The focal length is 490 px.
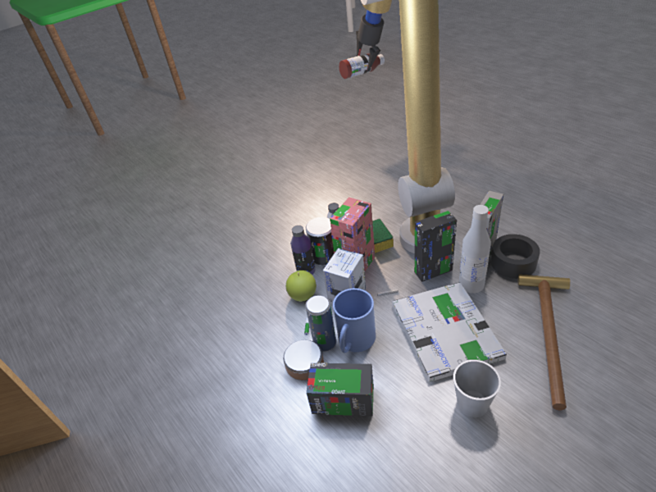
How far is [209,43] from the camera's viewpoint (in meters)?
2.63

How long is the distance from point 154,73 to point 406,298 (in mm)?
1900

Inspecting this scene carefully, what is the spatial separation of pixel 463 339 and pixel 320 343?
0.31 meters

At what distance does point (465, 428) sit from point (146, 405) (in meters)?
0.66

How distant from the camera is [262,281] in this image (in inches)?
50.03

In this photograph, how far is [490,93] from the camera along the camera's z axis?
188.0cm

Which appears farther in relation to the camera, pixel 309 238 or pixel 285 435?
pixel 309 238

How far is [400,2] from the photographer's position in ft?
3.17

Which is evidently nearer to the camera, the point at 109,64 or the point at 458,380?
the point at 458,380

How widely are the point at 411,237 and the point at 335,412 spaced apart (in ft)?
1.68

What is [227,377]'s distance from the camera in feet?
3.50

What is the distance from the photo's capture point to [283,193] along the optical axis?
154.9 centimetres

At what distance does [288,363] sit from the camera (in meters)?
1.03

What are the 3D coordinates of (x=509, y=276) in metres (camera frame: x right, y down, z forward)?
(0.439, 0.074, 1.185)

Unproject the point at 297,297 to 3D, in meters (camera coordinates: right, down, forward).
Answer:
(-0.073, 0.122, 1.170)

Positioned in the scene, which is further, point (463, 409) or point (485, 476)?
point (463, 409)

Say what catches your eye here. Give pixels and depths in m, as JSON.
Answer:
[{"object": "bottle", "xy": [358, 66], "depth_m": 1.462}, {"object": "hammer", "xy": [549, 331], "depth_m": 1.032}, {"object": "can", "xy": [302, 358], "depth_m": 1.040}, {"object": "cup", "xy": [476, 385], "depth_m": 0.966}]

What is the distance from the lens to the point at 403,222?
1.33 meters
